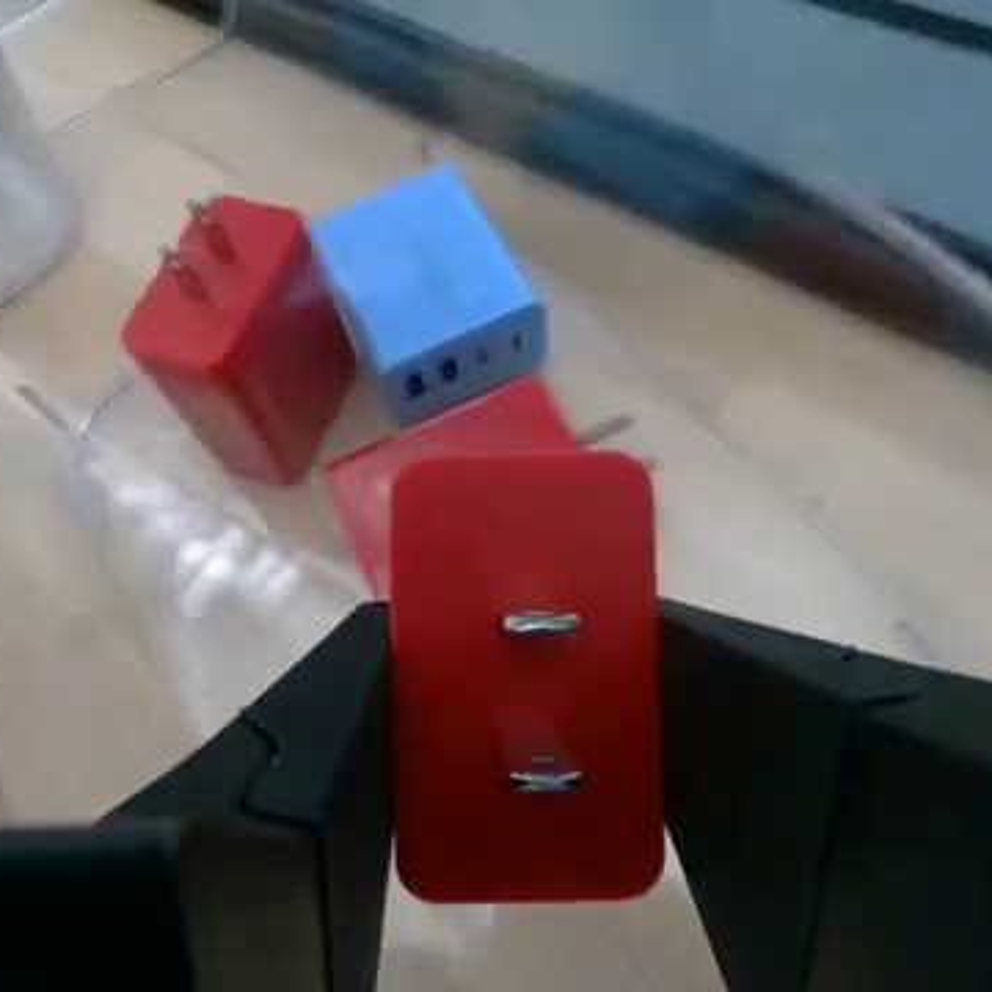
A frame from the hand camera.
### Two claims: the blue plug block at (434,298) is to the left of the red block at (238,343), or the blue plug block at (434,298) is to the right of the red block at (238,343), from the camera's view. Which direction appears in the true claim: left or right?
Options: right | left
right

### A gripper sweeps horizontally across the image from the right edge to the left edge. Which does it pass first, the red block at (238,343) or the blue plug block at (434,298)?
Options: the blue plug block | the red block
the blue plug block

